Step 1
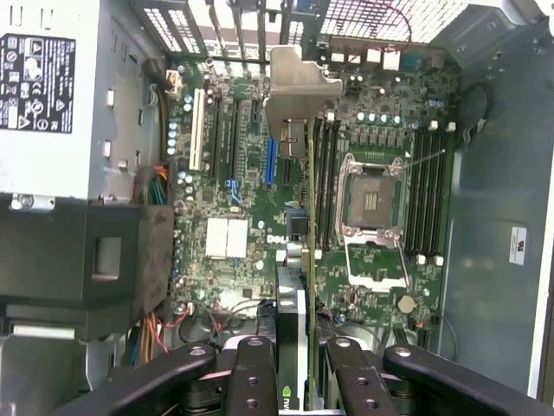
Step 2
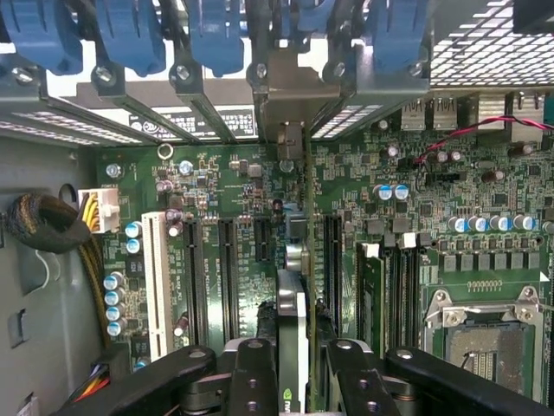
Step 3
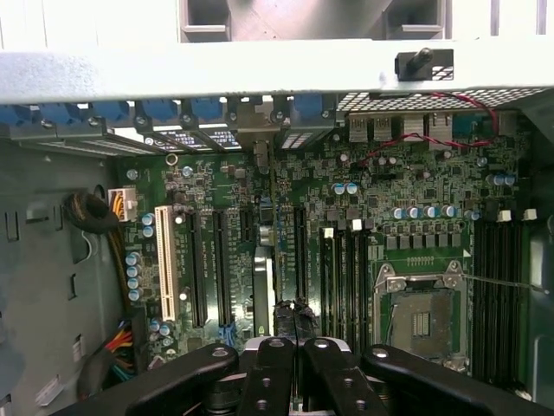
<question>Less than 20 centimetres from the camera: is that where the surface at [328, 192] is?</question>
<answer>No.</answer>
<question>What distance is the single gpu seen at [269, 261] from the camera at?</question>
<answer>19.9 centimetres.</answer>
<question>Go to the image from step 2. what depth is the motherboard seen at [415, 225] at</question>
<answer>20.4 centimetres.</answer>
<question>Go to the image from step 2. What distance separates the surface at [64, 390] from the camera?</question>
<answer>17.1 centimetres.</answer>
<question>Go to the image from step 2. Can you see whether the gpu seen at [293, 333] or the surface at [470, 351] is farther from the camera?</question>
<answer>The surface at [470, 351].</answer>
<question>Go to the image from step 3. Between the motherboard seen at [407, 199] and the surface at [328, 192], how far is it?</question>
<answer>6.2 centimetres.</answer>
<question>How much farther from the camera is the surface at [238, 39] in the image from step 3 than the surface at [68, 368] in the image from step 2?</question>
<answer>9.2 centimetres.</answer>
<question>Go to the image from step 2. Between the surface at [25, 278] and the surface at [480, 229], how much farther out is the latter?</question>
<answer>5.1 centimetres.</answer>
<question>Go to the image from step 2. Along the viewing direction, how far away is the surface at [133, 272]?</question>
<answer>19.7 centimetres.</answer>
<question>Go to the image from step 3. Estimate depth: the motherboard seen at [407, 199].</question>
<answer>26.6 centimetres.</answer>
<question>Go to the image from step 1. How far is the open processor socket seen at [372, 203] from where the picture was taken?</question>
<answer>38.3 centimetres.</answer>
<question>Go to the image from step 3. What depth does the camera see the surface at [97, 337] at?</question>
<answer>22.8 centimetres.</answer>
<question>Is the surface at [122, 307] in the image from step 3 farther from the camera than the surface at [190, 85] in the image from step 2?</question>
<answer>Yes.</answer>
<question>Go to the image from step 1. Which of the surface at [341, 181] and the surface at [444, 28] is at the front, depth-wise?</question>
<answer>The surface at [444, 28].</answer>
